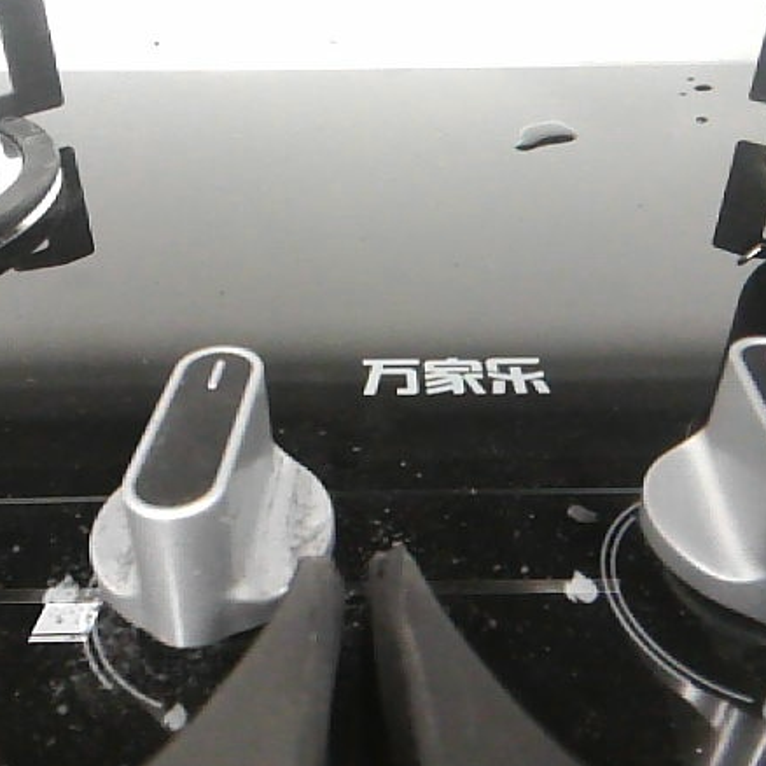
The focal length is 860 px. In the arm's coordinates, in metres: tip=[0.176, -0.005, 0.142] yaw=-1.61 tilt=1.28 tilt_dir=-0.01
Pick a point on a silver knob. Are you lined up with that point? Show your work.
Silver knob: pixel (208, 495)
Where the gripper would land if it went straight down: (359, 759)
Offset right in the picture ≈ -0.021 m
Offset up in the picture ≈ 0.017 m
Picture right, in the arm's axes = (cos(yaw), sin(yaw)) = (cos(-1.61), sin(-1.61)) = (-0.039, -0.999)
Picture up, in the arm's axes = (-sin(yaw), cos(yaw)) = (0.999, -0.039)
Move = offset right × picture right + offset up × picture up = -0.021 × (-0.039, -0.999) + 0.017 × (0.999, -0.039) = (0.018, 0.020) m
New position = tip + move = (0.176, -0.005) + (0.018, 0.020) = (0.194, 0.015) m
Distance to move = √(0.018² + 0.020²) = 0.027 m
Lined up (within 0.02 m)? 0.027 ≥ 0.02, so no
